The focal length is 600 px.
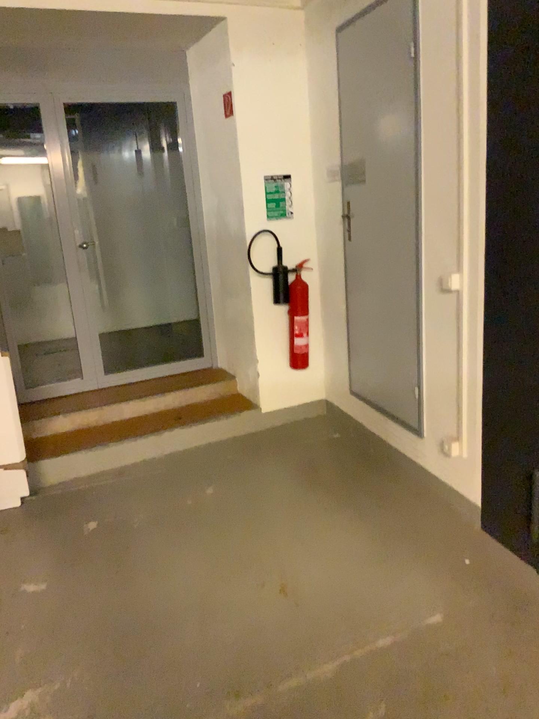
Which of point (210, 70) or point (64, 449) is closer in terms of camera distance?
point (64, 449)

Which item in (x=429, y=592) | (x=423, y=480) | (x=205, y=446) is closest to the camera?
(x=429, y=592)

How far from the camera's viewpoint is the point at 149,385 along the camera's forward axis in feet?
14.7

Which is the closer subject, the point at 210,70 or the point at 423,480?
the point at 423,480

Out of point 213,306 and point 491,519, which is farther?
point 213,306

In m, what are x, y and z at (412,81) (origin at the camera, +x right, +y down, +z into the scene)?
(0.66, -1.23, 2.73)

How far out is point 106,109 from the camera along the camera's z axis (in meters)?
4.11

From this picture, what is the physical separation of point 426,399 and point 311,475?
0.88 meters

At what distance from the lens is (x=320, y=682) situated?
200cm

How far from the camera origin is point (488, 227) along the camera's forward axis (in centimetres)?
240

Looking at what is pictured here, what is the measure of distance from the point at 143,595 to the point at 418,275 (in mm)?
1905

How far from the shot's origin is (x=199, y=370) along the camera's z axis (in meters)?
4.71

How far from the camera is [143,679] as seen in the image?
6.73ft

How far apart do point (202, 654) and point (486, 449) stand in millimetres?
1461

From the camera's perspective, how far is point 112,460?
3.70 m

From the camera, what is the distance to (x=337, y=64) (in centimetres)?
346

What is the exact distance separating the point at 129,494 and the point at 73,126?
2461 millimetres

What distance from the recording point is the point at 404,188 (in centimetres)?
293

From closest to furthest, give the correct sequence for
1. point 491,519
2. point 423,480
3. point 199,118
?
point 491,519 → point 423,480 → point 199,118

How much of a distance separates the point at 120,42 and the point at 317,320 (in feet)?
7.15

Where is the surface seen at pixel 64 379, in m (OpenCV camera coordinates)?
(-1.55, 0.21, 4.55)

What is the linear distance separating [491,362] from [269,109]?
7.26ft

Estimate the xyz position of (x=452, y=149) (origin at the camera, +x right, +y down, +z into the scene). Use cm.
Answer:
(78, -86, 254)
